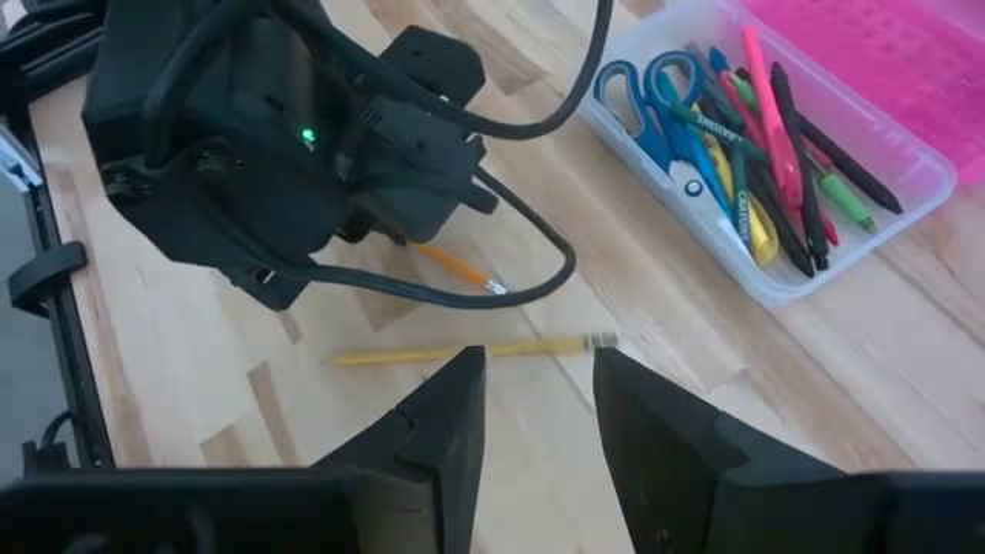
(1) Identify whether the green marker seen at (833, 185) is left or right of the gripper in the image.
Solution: Right.
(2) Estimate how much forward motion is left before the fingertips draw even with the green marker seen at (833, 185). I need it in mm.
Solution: ~218 millimetres.
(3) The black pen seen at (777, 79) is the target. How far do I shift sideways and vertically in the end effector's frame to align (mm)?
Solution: Right 179 millimetres, up 66 millimetres.
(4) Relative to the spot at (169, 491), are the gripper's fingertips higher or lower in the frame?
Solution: Higher.
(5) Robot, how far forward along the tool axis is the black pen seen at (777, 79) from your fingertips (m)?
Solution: ~0.260 metres.
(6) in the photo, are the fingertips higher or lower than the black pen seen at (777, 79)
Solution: Lower.
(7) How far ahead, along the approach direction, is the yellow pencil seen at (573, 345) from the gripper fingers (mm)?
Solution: ~182 millimetres.
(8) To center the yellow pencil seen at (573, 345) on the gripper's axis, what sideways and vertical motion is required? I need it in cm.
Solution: Right 4.0 centimetres, down 9.2 centimetres.
